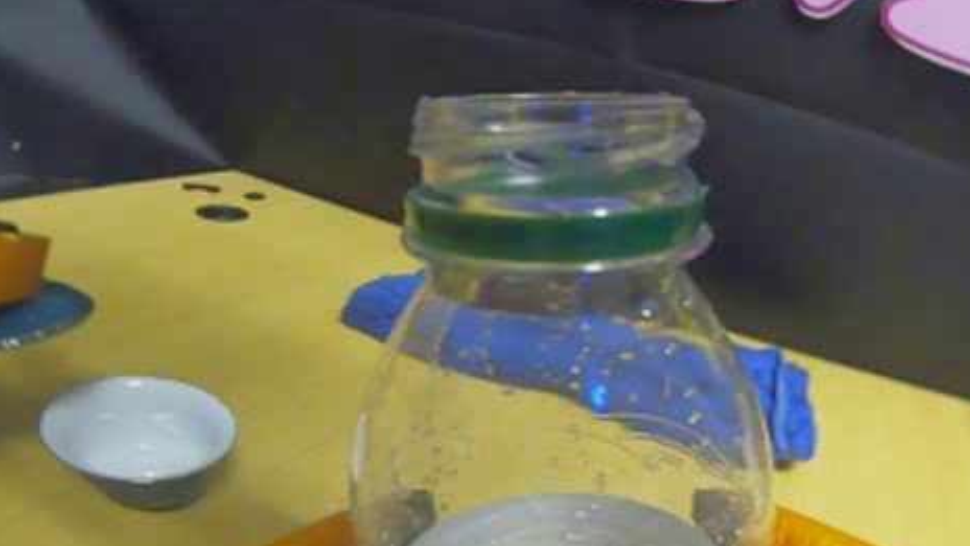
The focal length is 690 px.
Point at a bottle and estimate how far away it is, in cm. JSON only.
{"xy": [563, 444], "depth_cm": 8.4}
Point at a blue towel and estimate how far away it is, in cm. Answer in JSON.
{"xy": [517, 350], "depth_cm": 8.3}
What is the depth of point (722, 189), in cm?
57.9
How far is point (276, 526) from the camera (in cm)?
26.2
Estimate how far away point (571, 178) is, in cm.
7.7
